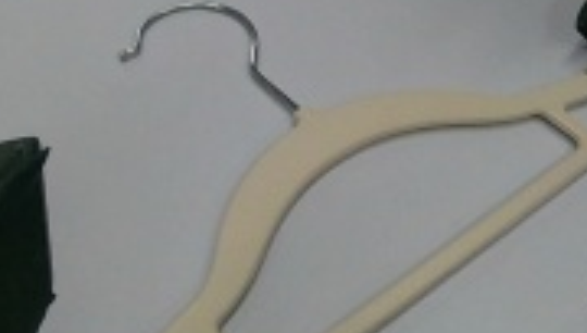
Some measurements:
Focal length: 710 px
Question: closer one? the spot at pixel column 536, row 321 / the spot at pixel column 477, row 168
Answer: The spot at pixel column 536, row 321

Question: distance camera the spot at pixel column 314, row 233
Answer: 220 mm

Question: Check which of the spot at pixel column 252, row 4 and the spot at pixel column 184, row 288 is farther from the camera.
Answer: The spot at pixel column 252, row 4

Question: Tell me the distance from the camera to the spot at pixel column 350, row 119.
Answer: 250 mm

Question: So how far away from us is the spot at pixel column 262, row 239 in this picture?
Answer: 214 mm

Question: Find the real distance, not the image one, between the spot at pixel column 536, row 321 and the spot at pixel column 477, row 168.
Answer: 56 mm

